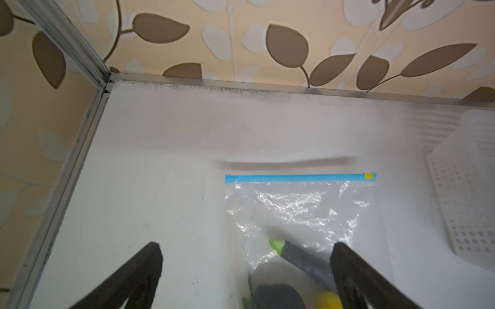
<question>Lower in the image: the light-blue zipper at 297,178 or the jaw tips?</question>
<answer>the jaw tips</answer>
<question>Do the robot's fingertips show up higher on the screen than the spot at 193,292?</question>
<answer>yes</answer>
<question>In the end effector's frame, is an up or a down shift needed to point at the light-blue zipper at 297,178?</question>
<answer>down</answer>
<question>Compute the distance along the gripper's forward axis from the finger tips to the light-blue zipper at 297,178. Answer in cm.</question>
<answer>19.0 centimeters</answer>
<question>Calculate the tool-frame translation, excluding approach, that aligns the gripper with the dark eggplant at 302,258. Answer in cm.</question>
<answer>right by 9.0 centimeters; down by 17.2 centimeters</answer>
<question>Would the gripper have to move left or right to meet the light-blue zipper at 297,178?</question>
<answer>right</answer>
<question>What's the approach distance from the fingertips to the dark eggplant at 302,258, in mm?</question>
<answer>112 millimeters</answer>
